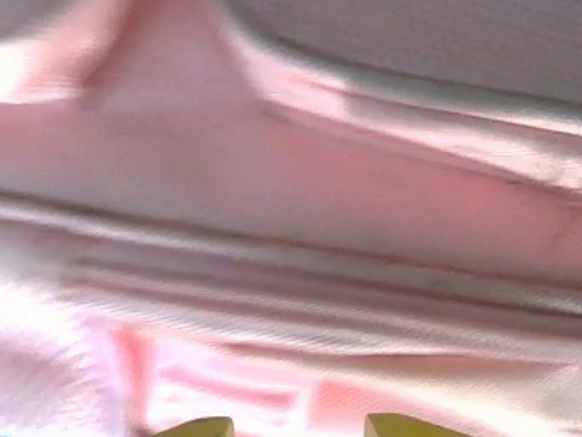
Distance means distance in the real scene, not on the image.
Length of the straight line joining pixel (115,64) and pixel (24,284)? -> 4.2 cm
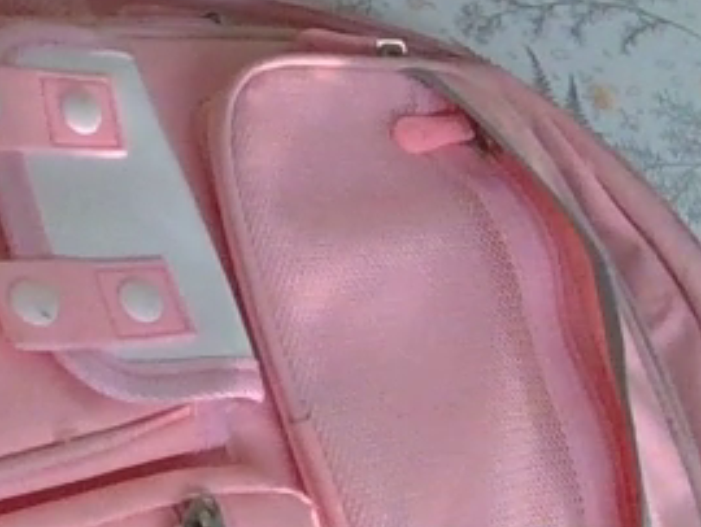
Length of the straight line joining pixel (299,455) and pixel (471,481)? -> 5.2 cm
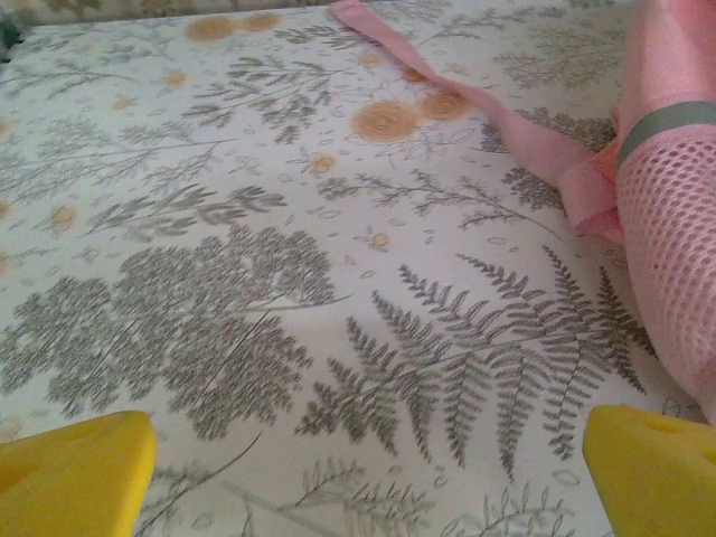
Length of the straight line joining pixel (574,49) and the loose pink strap @ (472,96)? -> 10.5 cm
